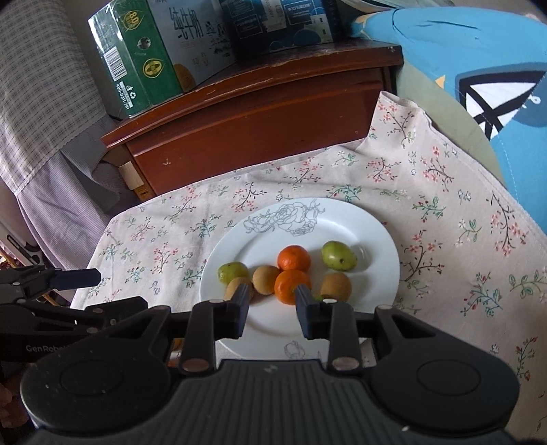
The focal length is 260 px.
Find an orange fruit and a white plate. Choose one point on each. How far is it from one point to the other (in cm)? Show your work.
Orange fruit: pixel (287, 280), depth ≈ 21.9 cm
White plate: pixel (308, 223), depth ≈ 30.0 cm
Difference in the image plane ≈ 6.0 cm
Depth difference = 30.0 - 21.9 = 8.1 cm
Distance = √(difference in the image plane² + depth difference²) = √(6.0² + 8.1²) = 10.1 cm
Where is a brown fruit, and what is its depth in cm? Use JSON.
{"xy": [337, 284], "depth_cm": 20.6}
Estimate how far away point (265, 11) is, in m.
0.391
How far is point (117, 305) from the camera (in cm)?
15.9
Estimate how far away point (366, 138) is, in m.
0.365
